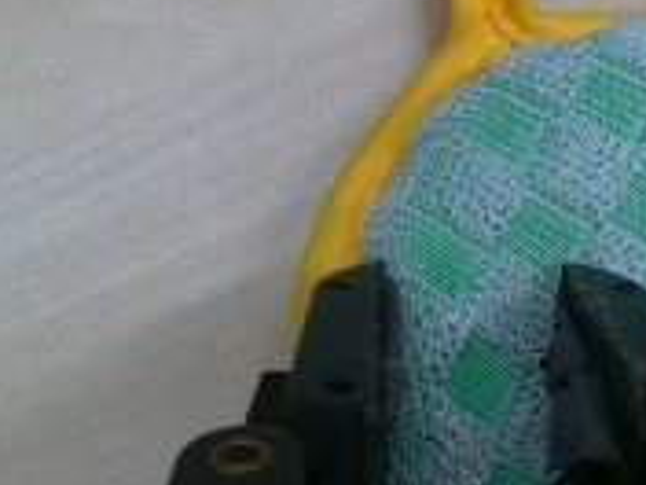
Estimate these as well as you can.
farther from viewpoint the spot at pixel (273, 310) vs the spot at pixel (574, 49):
spot at pixel (273, 310)
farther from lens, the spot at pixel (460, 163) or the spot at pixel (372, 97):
spot at pixel (372, 97)
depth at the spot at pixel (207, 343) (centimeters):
13
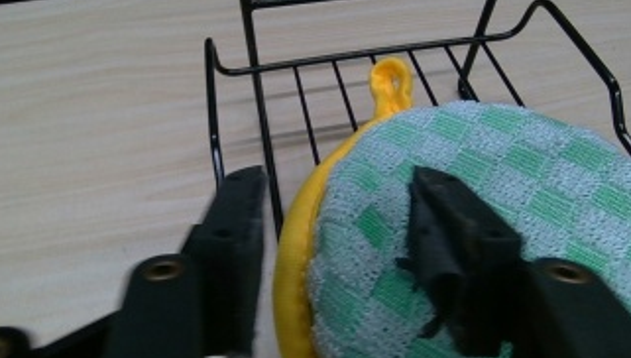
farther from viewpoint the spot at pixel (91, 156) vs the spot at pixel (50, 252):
spot at pixel (91, 156)
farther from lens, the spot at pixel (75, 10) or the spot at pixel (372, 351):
spot at pixel (75, 10)
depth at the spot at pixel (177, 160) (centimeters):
20
